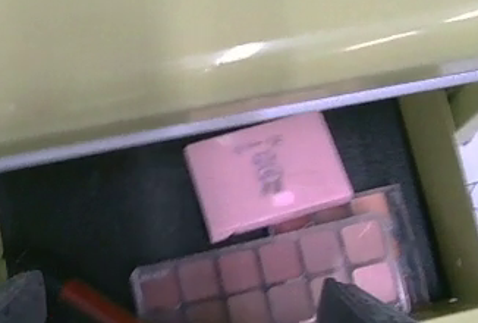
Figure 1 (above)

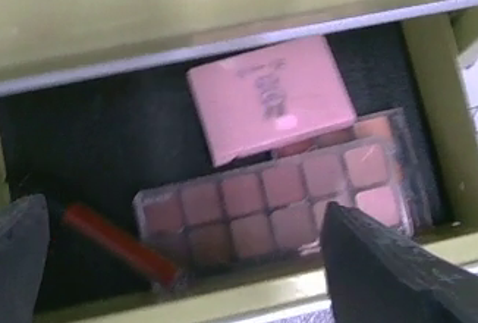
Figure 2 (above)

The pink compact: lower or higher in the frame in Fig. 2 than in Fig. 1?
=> higher
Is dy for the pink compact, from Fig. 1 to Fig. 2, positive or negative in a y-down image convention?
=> negative
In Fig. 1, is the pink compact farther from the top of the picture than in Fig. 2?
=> yes
